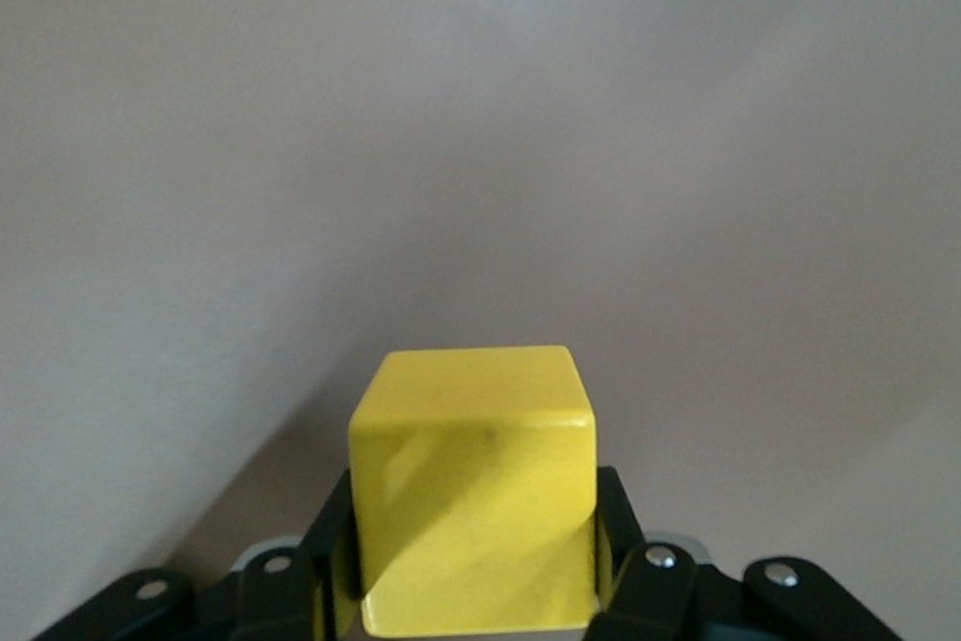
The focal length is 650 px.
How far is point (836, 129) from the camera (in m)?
0.39
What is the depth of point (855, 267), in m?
0.42
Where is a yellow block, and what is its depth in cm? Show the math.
Location: (472, 443)
Endpoints: (353, 496), (593, 487)
Apparent size = √((593 − 353)² + (496 − 487)²) = 240 px
True size ≈ 5.2 cm
Distance = focal length × true size / apparent size = 650 × 5.2 / 240 = 14.1 cm
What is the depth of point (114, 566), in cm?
43.6
